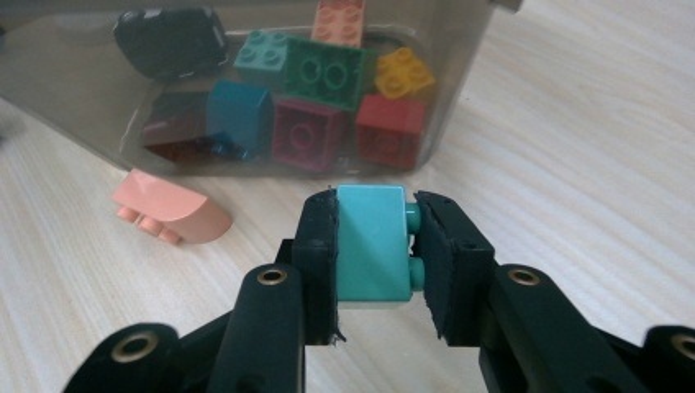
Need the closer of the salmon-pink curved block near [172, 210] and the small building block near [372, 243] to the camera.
The small building block.
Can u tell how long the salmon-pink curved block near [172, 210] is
That's around 55 millimeters.
